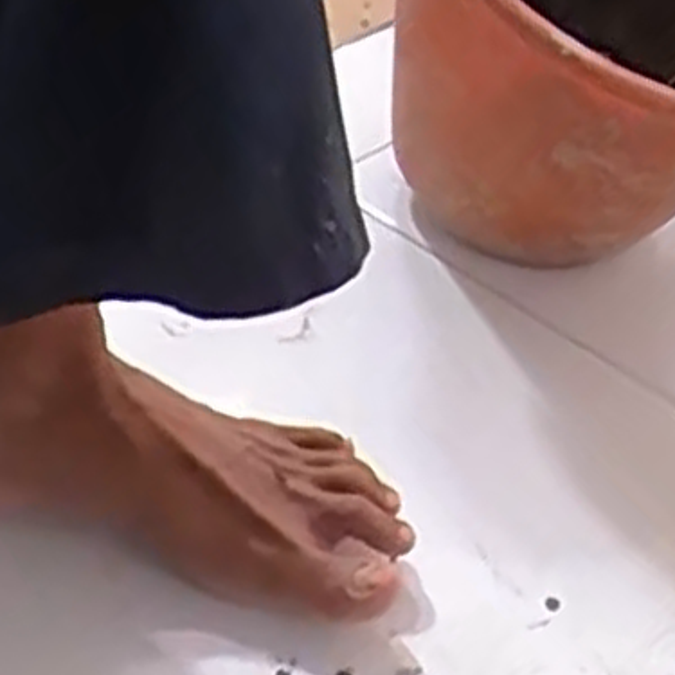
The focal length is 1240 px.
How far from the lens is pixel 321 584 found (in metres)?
0.540

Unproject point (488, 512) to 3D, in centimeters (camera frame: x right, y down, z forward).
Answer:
(7.6, 8.8, 62.3)

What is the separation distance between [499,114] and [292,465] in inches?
8.51

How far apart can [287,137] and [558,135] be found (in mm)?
273

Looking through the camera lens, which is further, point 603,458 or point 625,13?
point 625,13

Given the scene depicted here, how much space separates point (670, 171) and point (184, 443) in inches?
11.58

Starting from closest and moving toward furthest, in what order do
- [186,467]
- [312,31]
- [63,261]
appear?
[312,31] < [63,261] < [186,467]

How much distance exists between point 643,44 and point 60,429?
17.20 inches

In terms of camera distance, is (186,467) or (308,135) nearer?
(308,135)

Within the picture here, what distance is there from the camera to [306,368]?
71.3 centimetres

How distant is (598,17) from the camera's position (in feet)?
2.578

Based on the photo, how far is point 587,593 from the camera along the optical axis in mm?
588

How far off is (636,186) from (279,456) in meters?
0.248

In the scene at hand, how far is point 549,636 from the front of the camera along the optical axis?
1.863 ft

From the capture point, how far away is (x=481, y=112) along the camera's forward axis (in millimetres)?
660

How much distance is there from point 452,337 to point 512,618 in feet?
0.688

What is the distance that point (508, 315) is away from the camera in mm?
754

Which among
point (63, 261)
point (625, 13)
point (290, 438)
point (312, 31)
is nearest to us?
point (312, 31)

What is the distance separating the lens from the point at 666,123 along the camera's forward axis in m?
0.609

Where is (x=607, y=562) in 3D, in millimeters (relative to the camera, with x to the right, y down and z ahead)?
(133, 111, 606)

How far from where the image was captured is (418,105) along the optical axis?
0.727m

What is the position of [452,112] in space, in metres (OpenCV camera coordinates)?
(0.064, -0.124, 0.684)

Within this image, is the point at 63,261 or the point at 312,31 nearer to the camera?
the point at 312,31
